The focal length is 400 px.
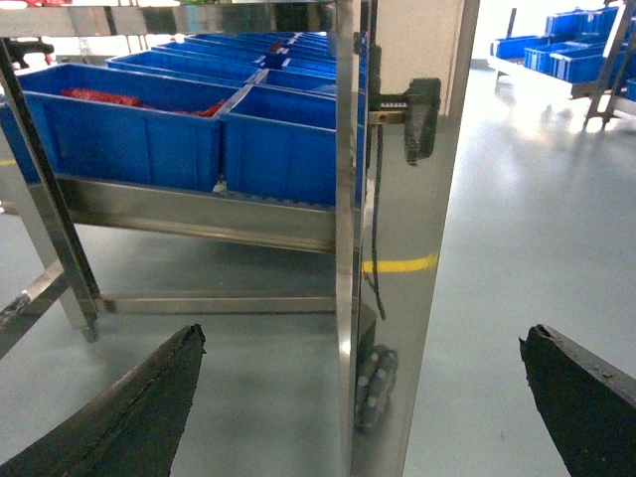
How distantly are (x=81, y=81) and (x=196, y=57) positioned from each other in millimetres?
533

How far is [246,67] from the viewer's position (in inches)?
57.73

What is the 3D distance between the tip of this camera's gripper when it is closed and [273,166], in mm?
789

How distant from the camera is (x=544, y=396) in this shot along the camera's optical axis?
91 millimetres

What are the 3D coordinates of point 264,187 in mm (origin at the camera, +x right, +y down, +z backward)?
(-134, -131, -883)

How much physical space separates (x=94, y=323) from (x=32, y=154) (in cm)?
42.0

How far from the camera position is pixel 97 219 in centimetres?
85.7

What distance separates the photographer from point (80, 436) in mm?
63

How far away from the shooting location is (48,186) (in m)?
0.750

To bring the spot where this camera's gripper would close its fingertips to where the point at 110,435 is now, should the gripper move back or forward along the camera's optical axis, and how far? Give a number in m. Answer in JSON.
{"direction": "back", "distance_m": 0.037}

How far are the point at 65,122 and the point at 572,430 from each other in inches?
37.76

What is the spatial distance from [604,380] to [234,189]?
0.859 metres

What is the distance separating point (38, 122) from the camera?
0.785 metres

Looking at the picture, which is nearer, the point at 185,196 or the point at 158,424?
the point at 158,424

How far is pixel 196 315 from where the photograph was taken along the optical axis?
3.200ft

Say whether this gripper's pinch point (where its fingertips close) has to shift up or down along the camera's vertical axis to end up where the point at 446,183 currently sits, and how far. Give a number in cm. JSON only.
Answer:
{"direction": "up", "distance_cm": 5.0}

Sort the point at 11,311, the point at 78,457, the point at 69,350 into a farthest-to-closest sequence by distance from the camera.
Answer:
1. the point at 69,350
2. the point at 11,311
3. the point at 78,457

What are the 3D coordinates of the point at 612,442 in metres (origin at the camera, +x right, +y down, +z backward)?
(0.053, 0.036, -0.072)

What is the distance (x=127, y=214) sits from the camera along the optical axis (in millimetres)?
849

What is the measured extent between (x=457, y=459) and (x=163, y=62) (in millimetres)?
1546

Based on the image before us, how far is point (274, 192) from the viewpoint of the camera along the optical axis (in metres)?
0.889

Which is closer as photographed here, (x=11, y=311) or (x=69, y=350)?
(x=11, y=311)

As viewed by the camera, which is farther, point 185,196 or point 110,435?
point 185,196

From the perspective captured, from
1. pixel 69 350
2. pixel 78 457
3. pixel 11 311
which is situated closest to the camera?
pixel 78 457

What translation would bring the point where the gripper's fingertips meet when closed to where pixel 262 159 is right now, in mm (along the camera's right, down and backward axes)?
(-142, -208, -746)

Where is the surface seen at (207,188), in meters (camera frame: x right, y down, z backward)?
(-0.260, -0.127, -0.875)
